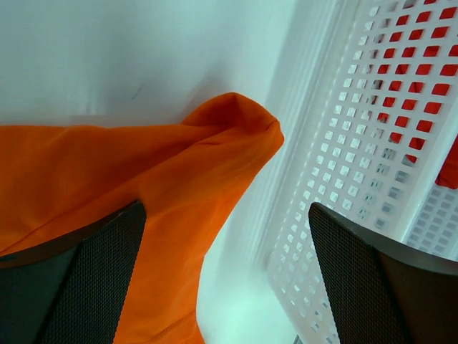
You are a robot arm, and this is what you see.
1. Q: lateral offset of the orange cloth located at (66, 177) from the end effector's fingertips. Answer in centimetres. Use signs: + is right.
-7.5
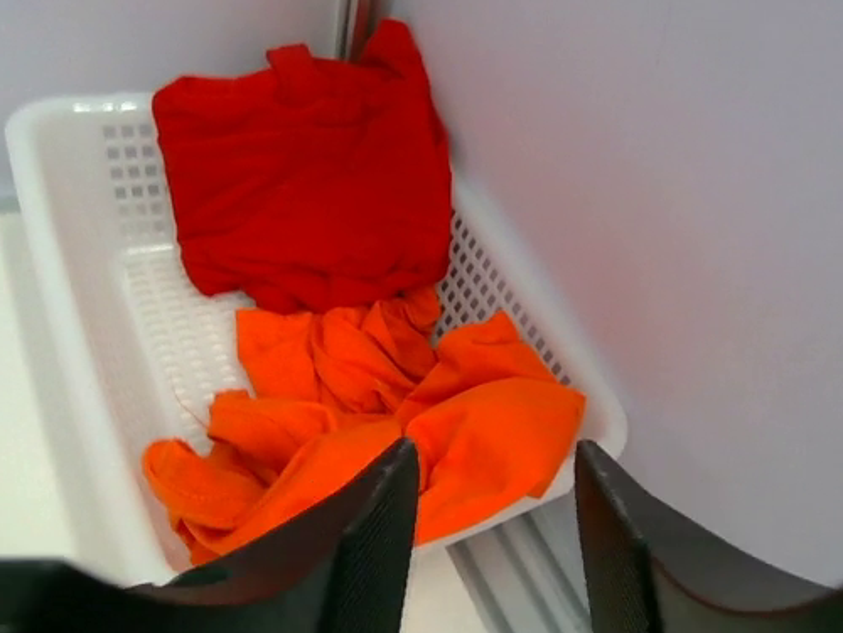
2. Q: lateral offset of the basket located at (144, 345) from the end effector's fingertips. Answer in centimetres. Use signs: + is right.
-23.3
